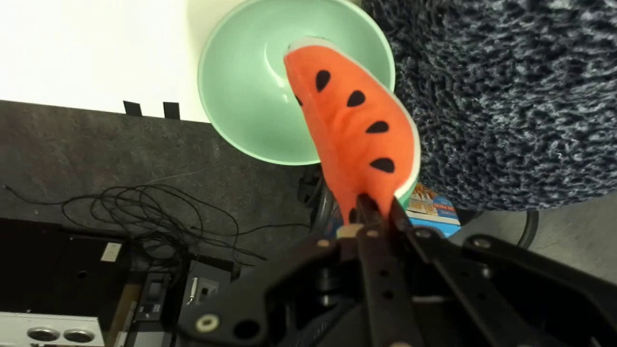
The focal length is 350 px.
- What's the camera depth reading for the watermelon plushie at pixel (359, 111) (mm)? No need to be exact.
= 181
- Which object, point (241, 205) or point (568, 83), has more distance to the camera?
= point (241, 205)
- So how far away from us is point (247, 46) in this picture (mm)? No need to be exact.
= 314
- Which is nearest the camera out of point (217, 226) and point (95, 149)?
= point (95, 149)
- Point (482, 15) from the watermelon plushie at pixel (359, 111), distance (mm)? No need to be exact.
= 101
